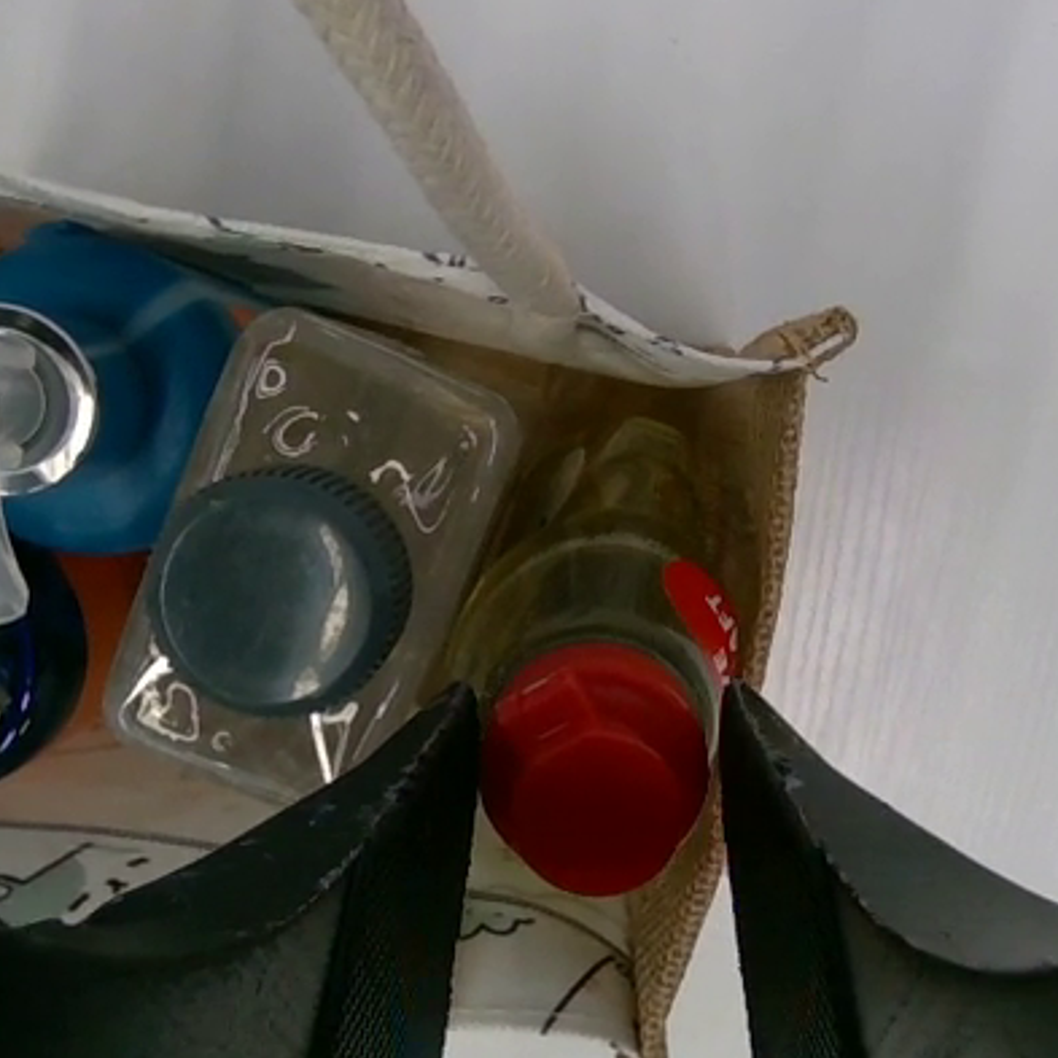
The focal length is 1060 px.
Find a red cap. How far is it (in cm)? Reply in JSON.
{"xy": [596, 747], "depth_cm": 12.3}
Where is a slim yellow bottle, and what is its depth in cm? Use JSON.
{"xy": [596, 642], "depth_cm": 13.8}
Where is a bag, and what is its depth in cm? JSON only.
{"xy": [98, 817], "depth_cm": 19.3}
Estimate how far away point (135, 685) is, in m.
0.160
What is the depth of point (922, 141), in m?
0.311
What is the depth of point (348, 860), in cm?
8.5
